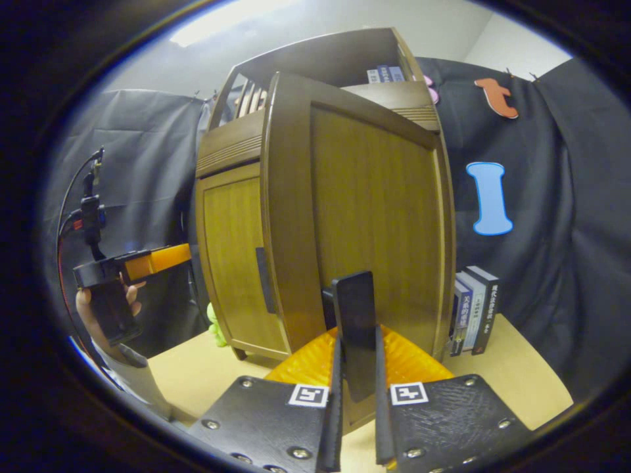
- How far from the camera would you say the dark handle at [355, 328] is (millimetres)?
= 118
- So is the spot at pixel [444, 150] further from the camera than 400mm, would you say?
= no
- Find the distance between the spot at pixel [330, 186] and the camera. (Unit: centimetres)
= 15.8
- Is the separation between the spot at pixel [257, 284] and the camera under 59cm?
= yes
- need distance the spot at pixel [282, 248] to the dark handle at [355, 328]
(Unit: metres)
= 0.073
